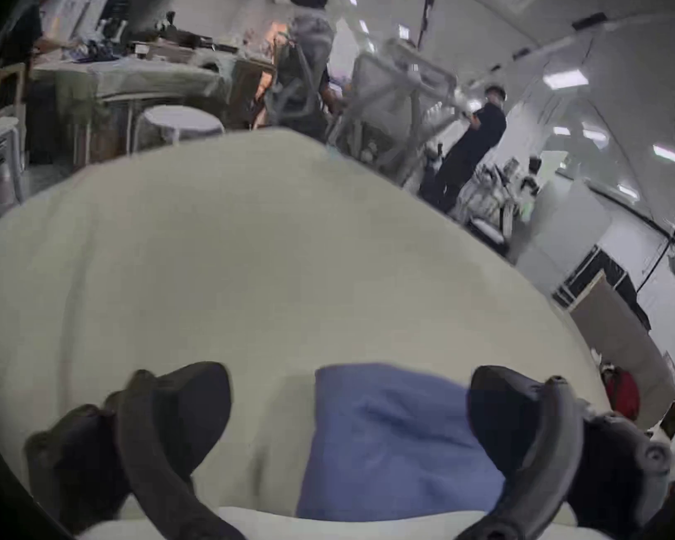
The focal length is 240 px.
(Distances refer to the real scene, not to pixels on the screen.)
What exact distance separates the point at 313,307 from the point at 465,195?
4116 mm

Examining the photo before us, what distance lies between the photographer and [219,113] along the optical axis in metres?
1.371

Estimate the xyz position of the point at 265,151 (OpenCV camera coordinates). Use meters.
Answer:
(-0.208, -0.332, 0.596)

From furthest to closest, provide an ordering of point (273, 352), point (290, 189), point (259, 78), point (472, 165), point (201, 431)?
point (472, 165)
point (259, 78)
point (290, 189)
point (273, 352)
point (201, 431)

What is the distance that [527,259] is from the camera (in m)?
2.664

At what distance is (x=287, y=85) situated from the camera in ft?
3.941

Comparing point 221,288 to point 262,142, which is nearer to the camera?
point 221,288

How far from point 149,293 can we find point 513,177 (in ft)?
11.033

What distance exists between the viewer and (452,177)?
2.025 meters

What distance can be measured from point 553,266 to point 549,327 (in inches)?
115.46

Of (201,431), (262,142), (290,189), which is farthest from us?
(262,142)

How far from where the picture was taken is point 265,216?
37.0cm

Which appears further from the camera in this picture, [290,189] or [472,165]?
[472,165]

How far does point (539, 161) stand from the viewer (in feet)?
6.877

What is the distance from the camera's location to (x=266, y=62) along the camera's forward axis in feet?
4.610

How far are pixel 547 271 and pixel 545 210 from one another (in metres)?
0.935

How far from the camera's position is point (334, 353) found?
0.245 metres

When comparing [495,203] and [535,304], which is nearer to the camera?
[535,304]

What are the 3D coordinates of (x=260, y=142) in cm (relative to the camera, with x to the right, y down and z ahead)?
(-24.3, -38.6, 63.5)

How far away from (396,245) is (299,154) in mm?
447

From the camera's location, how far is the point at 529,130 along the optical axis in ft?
12.290

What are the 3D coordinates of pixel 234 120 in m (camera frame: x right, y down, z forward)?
(-0.957, -1.340, 1.738)

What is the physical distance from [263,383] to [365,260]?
0.901ft
